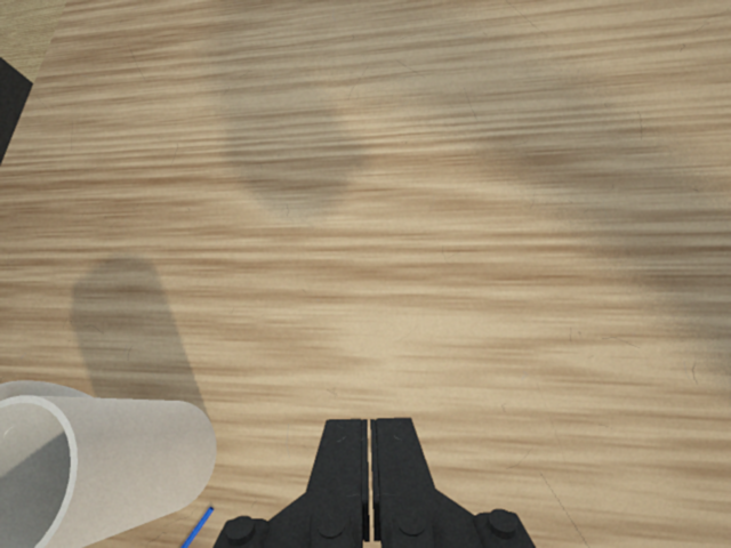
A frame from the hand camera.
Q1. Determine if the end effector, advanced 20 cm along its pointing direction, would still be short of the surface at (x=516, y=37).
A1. Yes

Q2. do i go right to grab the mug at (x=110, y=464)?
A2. No

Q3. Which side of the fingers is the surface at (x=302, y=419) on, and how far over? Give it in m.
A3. 0.040 m to the left

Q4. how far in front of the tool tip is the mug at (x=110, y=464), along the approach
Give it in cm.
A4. 6.2 cm

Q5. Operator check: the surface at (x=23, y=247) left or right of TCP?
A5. Left

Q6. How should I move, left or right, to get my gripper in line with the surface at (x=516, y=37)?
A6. Right

